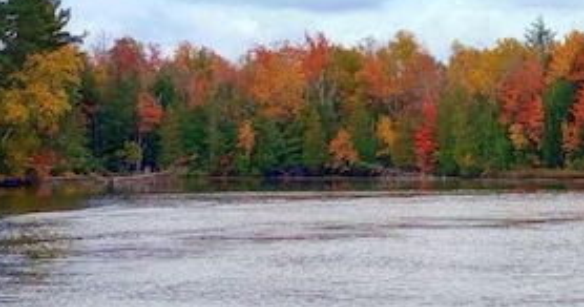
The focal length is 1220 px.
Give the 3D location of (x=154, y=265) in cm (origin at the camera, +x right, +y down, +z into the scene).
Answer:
(-336, 274, 2975)

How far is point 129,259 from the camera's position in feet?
103

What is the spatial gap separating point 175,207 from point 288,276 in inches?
1186

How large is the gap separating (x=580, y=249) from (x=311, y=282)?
1044cm

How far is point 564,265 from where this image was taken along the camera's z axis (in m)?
29.4

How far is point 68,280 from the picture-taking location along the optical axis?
1054 inches

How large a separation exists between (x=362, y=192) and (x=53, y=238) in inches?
1632

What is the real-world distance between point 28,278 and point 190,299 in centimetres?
514

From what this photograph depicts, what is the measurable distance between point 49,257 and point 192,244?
523 centimetres

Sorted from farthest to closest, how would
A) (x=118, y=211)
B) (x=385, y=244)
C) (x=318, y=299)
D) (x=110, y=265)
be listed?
(x=118, y=211) > (x=385, y=244) > (x=110, y=265) > (x=318, y=299)

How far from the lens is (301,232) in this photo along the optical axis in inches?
1610

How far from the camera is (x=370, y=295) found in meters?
24.3

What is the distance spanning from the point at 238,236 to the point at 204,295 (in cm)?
1459

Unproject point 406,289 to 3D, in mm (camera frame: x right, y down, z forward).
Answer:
(2346, 2780, 25209)

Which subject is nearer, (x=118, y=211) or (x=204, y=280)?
(x=204, y=280)

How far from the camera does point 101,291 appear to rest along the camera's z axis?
2503 cm

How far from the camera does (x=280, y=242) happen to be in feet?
120

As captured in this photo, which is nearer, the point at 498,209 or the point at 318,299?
the point at 318,299

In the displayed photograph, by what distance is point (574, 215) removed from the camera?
49.0m

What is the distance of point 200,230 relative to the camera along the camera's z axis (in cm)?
4153

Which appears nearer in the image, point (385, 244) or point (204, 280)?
point (204, 280)

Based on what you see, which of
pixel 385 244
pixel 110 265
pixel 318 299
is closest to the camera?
pixel 318 299

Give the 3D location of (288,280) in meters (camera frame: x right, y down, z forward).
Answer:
(-0.07, 2.78, 26.81)
